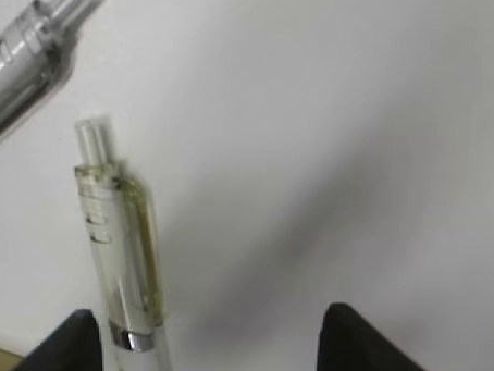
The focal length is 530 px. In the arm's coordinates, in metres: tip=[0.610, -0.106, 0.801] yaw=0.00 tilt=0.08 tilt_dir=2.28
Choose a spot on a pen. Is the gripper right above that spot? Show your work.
Pen: at (26, 62)
Spot straight below the gripper: (215, 292)
Error right in the image ≈ -0.041 m
Error up in the image ≈ 0.061 m
Image right, in the arm's axes = (cos(yaw), sin(yaw)) = (cos(0.00), sin(0.00)) = (1.000, 0.000)
Image up, in the arm's axes = (-sin(yaw), cos(yaw)) = (0.000, 1.000)
Move = error right × image right + error up × image up = -0.041 × (1.000, 0.000) + 0.061 × (0.000, 1.000) = (-0.041, 0.061) m
Goal = tip + move = (0.610, -0.106) + (-0.041, 0.061) = (0.569, -0.045) m
Length of the move = √((-0.041)² + 0.061²) = 0.073 m
Lined up (within 0.02 m)? 0.073 ≥ 0.02, so no
